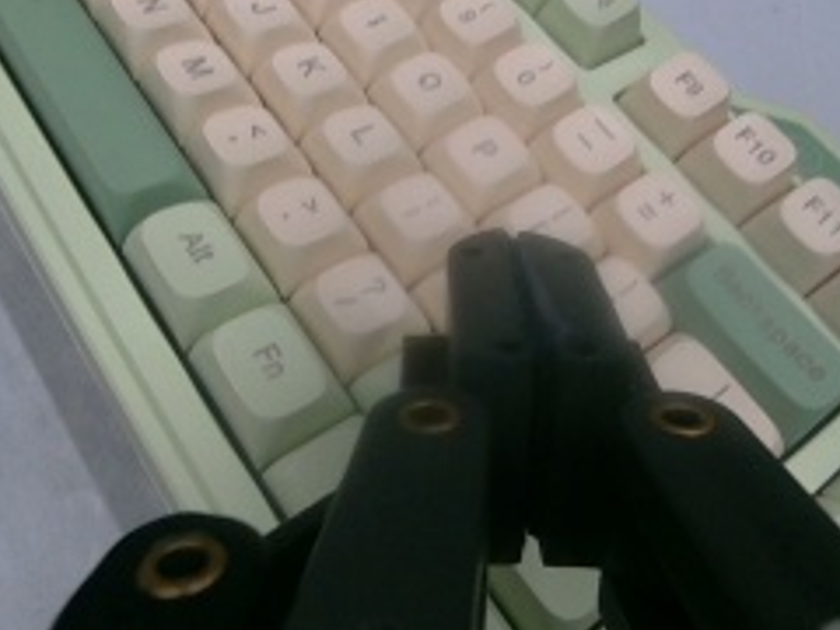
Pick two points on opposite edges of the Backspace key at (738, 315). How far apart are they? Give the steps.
Actual size ≈ 3.6 cm
Opposite edges: (687, 256), (826, 418)
Apparent size = sqrt((826 - 687)^2 + (418 - 256)^2) = 213 px
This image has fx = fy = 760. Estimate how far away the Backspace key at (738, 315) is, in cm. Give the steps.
Distance from the camera = focal length * actual size / apparent size = 760 * 3.6 / 213 = 12.8 cm
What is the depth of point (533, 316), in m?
0.086
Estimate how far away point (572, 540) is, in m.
0.080
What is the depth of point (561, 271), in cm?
9.4
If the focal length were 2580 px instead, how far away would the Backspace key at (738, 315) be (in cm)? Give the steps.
Distance from the camera = focal length * actual size / apparent size = 2580 * 3.6 / 213 = 43.6 cm
